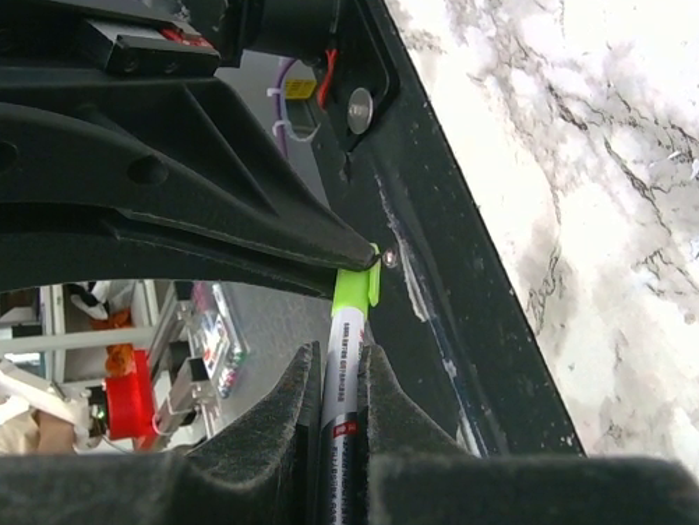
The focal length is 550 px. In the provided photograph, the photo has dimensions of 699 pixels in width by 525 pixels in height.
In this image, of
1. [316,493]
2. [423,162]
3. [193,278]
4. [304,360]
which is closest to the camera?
[316,493]

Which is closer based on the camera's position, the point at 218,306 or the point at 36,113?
the point at 36,113

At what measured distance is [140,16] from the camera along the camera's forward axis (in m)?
0.156

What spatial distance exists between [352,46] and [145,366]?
75.9cm

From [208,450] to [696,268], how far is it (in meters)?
0.184

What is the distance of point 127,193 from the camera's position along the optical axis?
13.2 centimetres

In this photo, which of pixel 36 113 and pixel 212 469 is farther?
pixel 36 113

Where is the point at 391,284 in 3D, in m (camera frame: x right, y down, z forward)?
(0.027, 0.014, 0.350)

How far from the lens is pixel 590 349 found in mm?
229

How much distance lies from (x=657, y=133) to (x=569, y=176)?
41mm

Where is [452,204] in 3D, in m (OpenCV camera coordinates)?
(0.057, -0.032, 0.303)

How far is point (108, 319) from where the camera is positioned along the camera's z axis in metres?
2.093

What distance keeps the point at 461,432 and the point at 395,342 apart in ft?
0.243

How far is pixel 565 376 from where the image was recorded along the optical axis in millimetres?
240

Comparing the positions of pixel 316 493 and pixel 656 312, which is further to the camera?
pixel 656 312

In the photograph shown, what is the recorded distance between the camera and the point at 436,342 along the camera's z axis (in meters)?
0.312

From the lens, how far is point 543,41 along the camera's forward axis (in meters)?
0.245

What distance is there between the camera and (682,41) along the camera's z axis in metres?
0.192

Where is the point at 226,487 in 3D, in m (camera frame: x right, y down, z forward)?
(-0.010, 0.018, 0.044)

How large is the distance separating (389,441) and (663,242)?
0.545 feet

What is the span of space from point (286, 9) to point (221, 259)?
0.255 meters

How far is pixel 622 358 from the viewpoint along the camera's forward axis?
216 millimetres

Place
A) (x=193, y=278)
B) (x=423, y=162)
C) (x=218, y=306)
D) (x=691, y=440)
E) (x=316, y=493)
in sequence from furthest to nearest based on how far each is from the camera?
(x=218, y=306)
(x=423, y=162)
(x=691, y=440)
(x=193, y=278)
(x=316, y=493)
